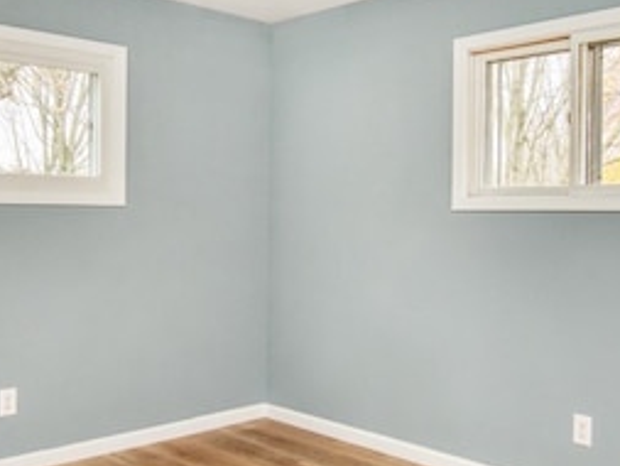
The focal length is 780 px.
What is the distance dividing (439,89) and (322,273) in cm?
124

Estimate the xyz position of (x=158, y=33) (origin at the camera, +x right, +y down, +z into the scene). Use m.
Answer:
(-0.82, -1.07, 4.23)

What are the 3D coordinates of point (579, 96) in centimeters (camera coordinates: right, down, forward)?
(116, -58, 336)

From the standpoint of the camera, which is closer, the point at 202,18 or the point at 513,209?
the point at 513,209

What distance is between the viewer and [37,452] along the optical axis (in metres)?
3.74

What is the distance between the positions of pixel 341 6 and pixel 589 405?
248cm

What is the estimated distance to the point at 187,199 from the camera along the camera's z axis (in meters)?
4.37

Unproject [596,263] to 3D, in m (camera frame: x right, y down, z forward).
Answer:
(1.21, 0.13, 3.26)

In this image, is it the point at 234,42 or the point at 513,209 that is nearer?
the point at 513,209

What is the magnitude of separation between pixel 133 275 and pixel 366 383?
1380mm

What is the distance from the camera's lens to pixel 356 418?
423 centimetres

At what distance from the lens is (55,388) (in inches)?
150

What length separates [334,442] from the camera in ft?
13.9

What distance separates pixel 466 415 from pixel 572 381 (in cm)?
59

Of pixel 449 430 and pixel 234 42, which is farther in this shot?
pixel 234 42

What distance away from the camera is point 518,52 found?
11.9 ft

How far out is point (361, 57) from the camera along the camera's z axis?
4249 mm

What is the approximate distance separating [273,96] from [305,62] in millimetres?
320

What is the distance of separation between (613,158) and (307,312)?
76.8 inches

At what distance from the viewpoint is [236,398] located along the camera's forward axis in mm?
4603

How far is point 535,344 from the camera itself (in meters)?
3.45
